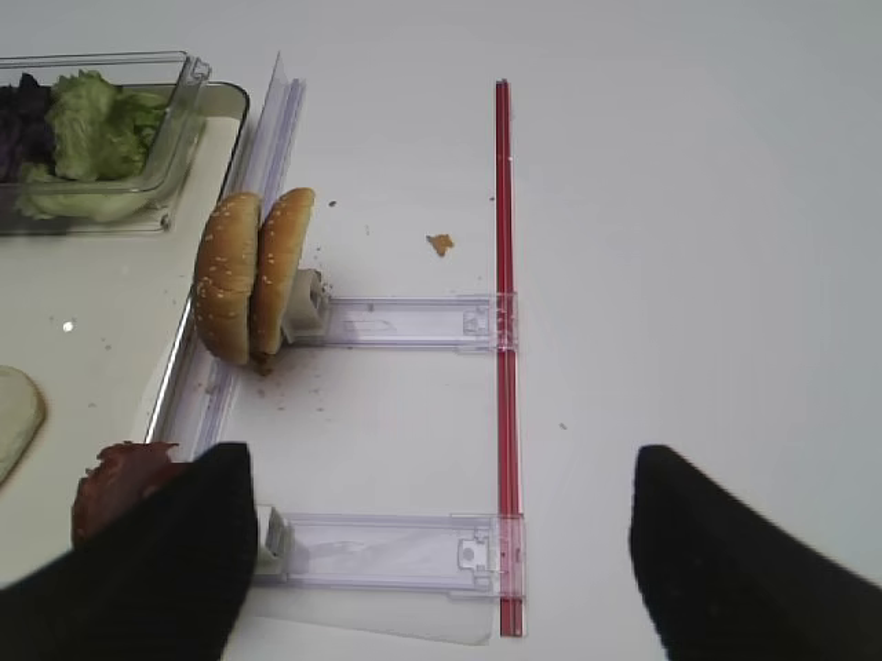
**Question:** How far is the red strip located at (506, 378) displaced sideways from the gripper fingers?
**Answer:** right 3.7 centimeters

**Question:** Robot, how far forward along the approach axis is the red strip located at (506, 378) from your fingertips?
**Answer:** 24.4 centimeters

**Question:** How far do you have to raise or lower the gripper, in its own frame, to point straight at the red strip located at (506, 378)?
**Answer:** down 10.4 centimeters

